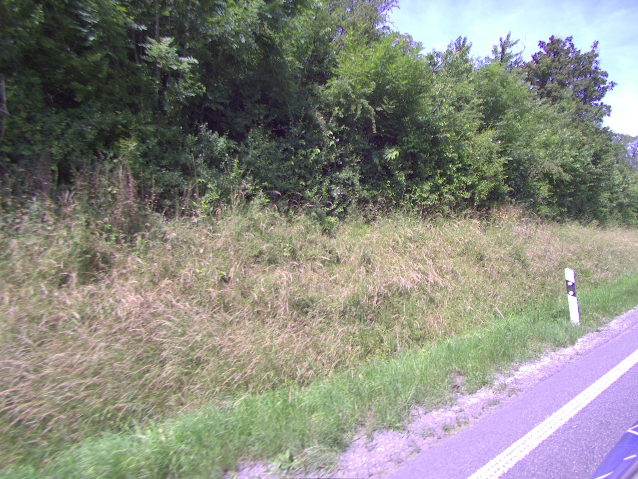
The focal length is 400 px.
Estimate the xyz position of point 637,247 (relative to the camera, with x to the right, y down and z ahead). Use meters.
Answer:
(16.91, 0.42, 20.90)

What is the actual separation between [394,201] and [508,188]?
6.11m

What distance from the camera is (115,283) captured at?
14.6 ft

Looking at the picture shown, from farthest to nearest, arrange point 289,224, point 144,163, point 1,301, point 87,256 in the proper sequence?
point 289,224 > point 144,163 > point 87,256 > point 1,301

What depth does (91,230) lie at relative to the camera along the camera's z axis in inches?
221

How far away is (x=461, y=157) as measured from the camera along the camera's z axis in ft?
40.8

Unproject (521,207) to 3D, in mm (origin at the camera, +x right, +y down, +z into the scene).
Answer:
(7622, -1148, 14816)

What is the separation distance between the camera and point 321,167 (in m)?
9.21

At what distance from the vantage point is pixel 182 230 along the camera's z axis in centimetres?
617

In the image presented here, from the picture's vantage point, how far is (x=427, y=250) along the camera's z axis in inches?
349

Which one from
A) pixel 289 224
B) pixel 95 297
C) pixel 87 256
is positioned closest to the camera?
pixel 95 297

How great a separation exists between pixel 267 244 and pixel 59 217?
2930 millimetres

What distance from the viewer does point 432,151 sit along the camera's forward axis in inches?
459

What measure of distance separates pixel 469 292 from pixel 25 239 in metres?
6.89

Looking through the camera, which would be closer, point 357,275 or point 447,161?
point 357,275

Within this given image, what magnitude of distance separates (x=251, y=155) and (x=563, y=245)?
11874 mm

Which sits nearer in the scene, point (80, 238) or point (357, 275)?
point (80, 238)

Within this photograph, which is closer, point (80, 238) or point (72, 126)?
point (80, 238)

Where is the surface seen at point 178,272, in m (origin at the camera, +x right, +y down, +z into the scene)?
(-1.83, 0.41, 5.17)

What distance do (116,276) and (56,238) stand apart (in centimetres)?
80

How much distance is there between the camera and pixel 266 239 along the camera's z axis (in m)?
7.10

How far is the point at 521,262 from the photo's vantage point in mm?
10868

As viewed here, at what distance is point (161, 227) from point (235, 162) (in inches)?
107
